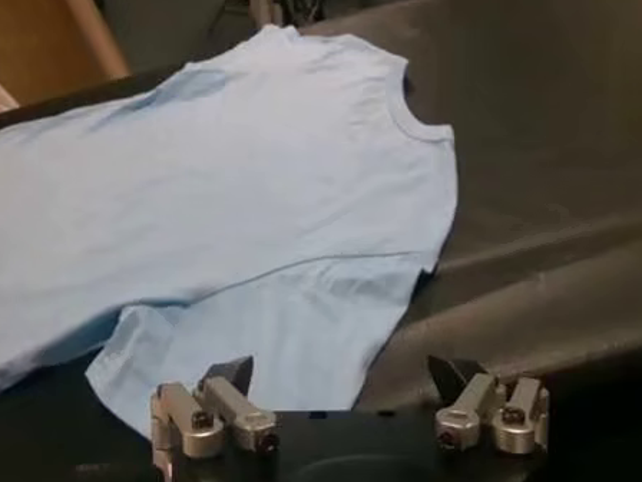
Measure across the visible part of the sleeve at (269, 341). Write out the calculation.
Real size ≈ 18.6 cm
Endpoints: (92, 363), (395, 326)
Size in the image = sqrt((395 - 92)^2 + (363 - 326)^2) = 305 px
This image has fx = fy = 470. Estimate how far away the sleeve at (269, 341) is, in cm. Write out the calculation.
Distance = focal length * real size / size in the image = 470 * 18.6 / 305 = 28.7 cm
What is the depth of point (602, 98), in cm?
39.2
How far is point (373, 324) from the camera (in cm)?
27.5
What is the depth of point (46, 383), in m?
0.30
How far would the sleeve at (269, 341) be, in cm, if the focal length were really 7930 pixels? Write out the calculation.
Distance = focal length * real size / size in the image = 7930 * 18.6 / 305 = 483.6 cm
